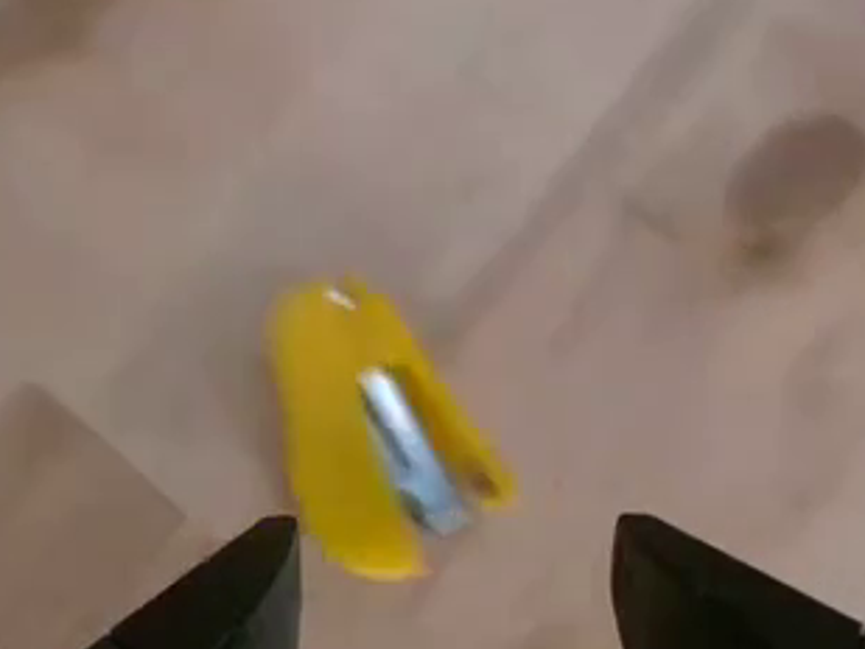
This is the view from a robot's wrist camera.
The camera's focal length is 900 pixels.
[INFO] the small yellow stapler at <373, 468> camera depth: 12.2 cm.
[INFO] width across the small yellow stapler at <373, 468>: 2.5 cm.
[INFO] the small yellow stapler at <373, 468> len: 3.8 cm.
